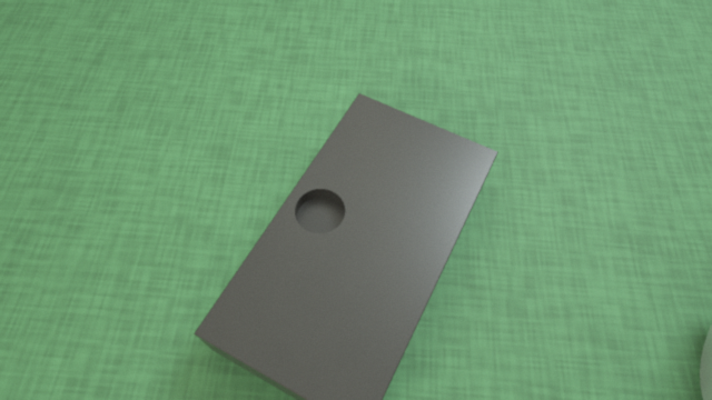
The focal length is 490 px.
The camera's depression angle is 61 deg.
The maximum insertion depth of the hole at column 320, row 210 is 0.009m.
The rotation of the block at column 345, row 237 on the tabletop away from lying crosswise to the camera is 62 deg.
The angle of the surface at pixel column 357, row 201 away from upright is 90 deg.
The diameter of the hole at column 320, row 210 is 0.025m.
